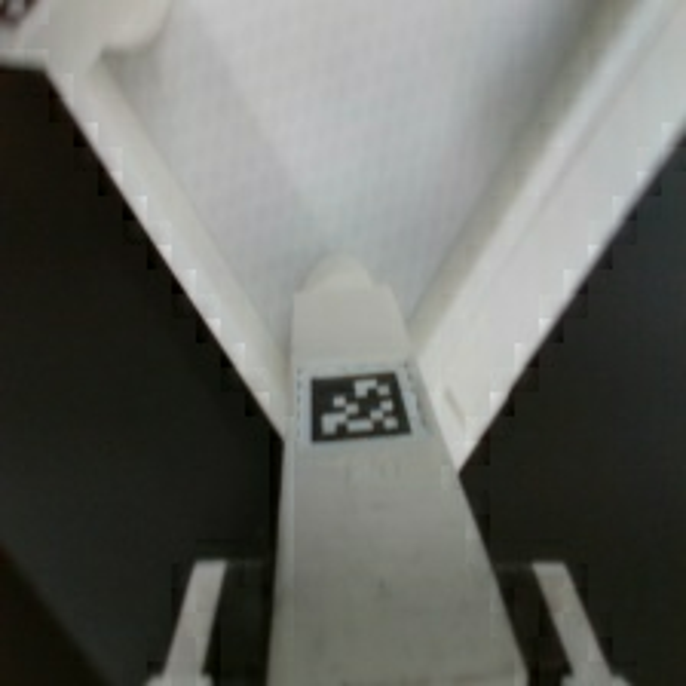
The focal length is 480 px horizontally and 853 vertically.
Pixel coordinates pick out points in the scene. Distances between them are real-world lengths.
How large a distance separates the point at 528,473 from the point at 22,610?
0.686 ft

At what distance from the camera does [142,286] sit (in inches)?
7.07

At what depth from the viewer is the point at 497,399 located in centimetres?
16.6

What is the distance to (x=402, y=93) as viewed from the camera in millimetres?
174

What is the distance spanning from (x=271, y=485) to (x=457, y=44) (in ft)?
0.388

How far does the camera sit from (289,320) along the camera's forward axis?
0.183 metres

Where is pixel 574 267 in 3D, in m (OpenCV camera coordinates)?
(0.075, -0.013, 0.161)

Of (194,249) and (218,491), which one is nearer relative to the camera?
(194,249)

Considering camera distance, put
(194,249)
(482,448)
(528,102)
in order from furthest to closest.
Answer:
(482,448) → (528,102) → (194,249)

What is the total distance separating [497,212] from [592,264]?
5.3 centimetres

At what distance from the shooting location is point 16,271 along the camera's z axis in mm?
175

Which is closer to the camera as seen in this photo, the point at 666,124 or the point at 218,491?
the point at 666,124

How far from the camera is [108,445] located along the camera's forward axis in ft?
0.617

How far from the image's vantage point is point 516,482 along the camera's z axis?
0.202 meters

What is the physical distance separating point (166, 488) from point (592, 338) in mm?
174

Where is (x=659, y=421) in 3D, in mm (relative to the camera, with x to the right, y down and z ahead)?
(131, 20, 204)

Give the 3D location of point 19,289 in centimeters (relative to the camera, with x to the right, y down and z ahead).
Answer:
(-11.9, -1.0, 17.7)

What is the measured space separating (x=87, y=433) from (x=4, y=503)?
1.46 inches

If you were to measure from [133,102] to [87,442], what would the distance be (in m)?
0.076

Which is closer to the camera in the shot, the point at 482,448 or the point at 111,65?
the point at 111,65

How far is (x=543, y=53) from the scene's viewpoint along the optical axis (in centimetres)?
17.6

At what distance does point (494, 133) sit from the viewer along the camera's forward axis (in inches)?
7.02

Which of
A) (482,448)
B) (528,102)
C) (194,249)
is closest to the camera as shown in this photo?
(194,249)
